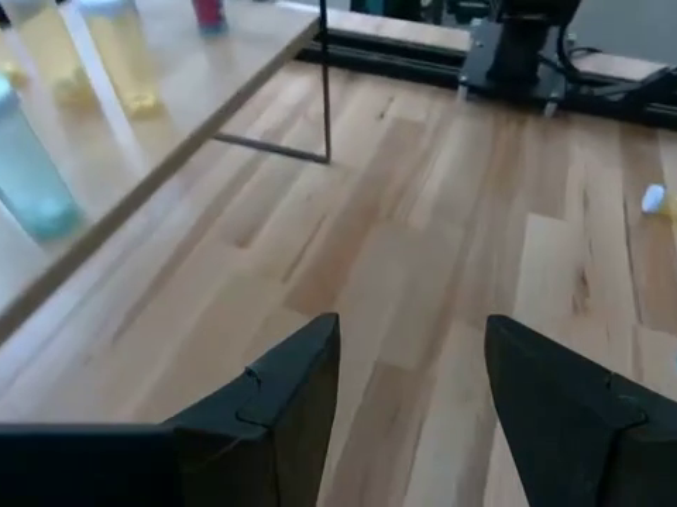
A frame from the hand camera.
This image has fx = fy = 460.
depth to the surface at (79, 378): 0.320 meters
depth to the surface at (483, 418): 0.286 meters
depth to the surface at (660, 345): 0.314 meters
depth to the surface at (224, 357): 0.326 meters
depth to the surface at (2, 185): 0.186 meters
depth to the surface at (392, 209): 0.424 meters
